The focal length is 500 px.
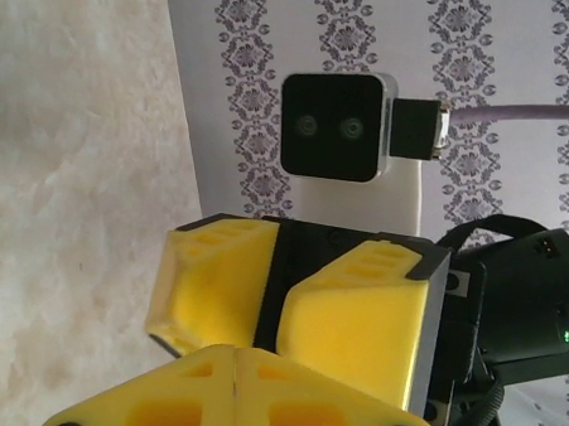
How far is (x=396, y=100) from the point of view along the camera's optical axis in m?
0.192

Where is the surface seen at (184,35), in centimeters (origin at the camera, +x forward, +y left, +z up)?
(65.8, 13.6, 24.2)

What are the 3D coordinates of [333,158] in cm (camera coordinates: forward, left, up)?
(19.8, -1.9, 2.2)

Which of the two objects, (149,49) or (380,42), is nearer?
(149,49)

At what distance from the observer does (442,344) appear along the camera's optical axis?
0.621ft

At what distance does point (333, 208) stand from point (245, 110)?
19.24 inches

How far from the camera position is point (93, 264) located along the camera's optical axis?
37.3 cm

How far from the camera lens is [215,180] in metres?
0.700

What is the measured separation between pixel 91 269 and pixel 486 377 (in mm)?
272

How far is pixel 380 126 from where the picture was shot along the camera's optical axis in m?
0.189

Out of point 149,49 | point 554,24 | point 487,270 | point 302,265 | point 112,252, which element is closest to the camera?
point 302,265

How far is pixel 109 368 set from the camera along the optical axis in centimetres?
38.3

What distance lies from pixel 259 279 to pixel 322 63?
52.3cm

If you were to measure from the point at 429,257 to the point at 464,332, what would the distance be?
0.171 ft

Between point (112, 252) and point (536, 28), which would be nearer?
point (112, 252)

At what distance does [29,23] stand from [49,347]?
218 mm

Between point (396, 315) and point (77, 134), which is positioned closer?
point (396, 315)

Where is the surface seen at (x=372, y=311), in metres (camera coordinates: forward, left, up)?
(0.121, -0.020, -0.023)

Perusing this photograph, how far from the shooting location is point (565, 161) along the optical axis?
2.096 feet

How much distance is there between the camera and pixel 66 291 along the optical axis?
335mm

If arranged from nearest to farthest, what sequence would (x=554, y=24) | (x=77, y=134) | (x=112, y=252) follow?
(x=77, y=134) → (x=112, y=252) → (x=554, y=24)

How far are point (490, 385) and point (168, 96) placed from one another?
1.418 feet

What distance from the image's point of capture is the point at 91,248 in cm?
37.1
